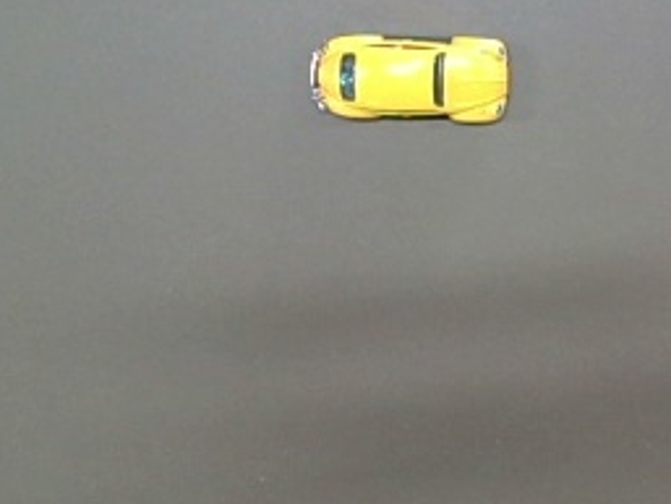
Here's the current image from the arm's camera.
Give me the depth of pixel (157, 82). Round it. 60 cm
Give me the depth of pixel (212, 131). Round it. 60 cm
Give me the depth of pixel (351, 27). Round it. 57 cm
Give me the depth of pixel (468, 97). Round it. 55 cm
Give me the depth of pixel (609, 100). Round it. 56 cm
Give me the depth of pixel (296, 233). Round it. 60 cm
